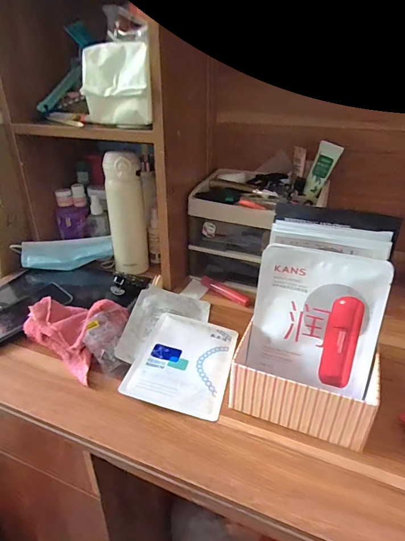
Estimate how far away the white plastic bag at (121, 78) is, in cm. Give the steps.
Edges: (117, 40), (117, 126)
True size ≈ 11.8 cm
Size in pixels = 126 − 40 = 86 px
Focal length ≈ 350 px
Distance = focal length × true size ÷ size in pixels = 350 × 11.8 ÷ 86 = 48.0 cm
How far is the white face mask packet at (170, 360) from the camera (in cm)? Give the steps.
Edges: (119, 385), (219, 415)
True size ≈ 13.6 cm
Size in pixels = √((219 − 119)² + (415 − 385)²) = 104 px
Distance = focal length × true size ÷ size in pixels = 350 × 13.6 ÷ 104 = 45.8 cm
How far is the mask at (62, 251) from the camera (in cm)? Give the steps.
Edges: (20, 258), (113, 251)
True size ≈ 17.8 cm
Size in pixels = √((113 − 20)² + (258 − 251)²) = 93 px
Distance = focal length × true size ÷ size in pixels = 350 × 17.8 ÷ 93 = 67.0 cm
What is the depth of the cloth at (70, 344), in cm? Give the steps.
Edges: (24, 322), (91, 364)
True size ≈ 10.9 cm
Size in pixels = √((91 − 24)² + (364 − 322)²) = 79 px
Distance = focal length × true size ÷ size in pixels = 350 × 10.9 ÷ 79 = 48.3 cm
